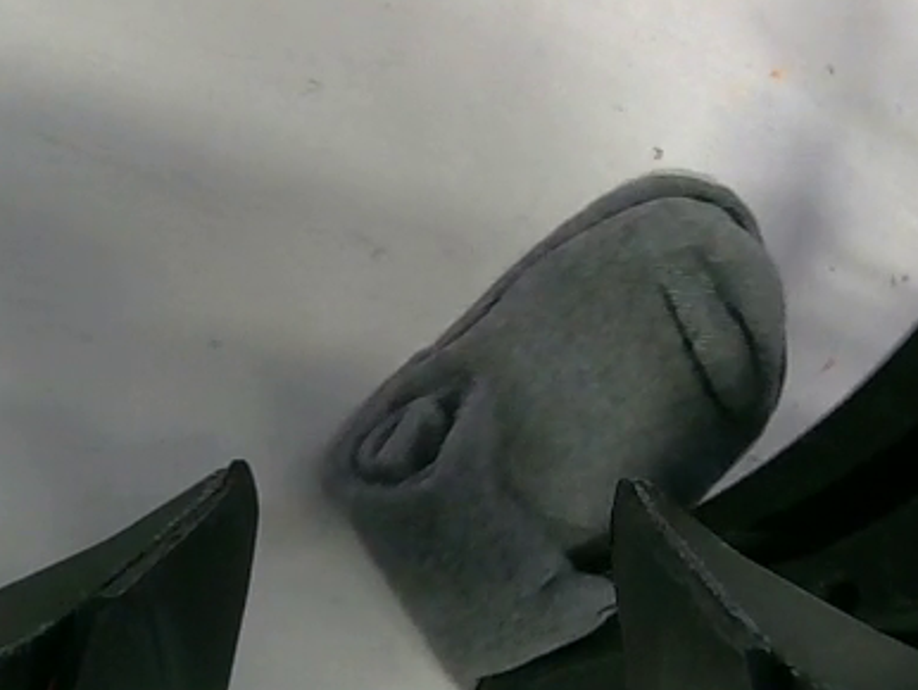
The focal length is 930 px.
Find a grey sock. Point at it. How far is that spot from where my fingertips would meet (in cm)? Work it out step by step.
Where the fingertips would meet: at (432, 495), depth ≈ 14.9 cm
Grey sock: at (624, 353), depth ≈ 21.6 cm
Ahead = object depth - fingertip depth = 21.6 - 14.9 = 6.7 cm
Right of the fingertips ≈ 4.2 cm
Down from the fingertips ≈ -2.5 cm
Distance = sqrt(ahead^2 + right^2 + down^2) = sqrt(6.7^2 + 4.2^2 + (-2.5)^2) = 8.3 cm
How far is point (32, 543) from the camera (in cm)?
15.8
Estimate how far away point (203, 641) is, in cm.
12.2
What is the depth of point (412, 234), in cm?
18.4
